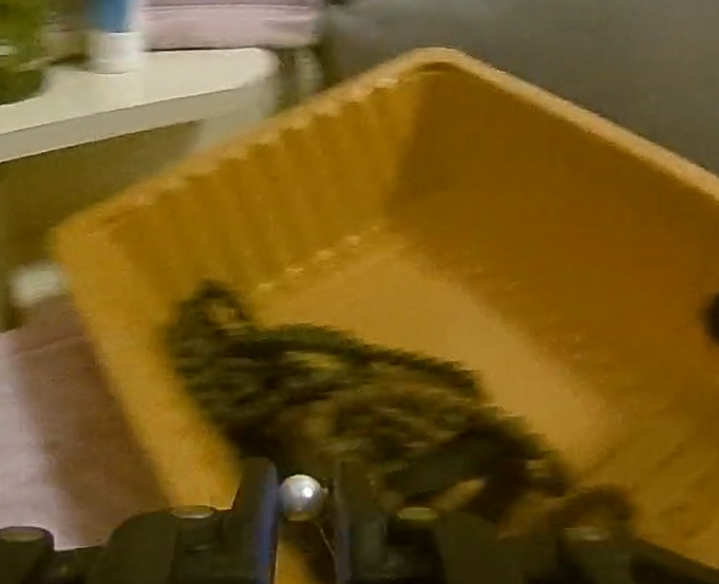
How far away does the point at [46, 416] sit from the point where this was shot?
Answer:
29.5 cm
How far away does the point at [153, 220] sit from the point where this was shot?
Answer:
32.9 cm
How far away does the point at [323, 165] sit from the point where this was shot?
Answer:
36.4 cm
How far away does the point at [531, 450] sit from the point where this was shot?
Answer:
23.7 cm
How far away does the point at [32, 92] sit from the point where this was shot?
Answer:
33.0 cm
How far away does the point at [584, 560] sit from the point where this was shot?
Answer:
8.5 cm
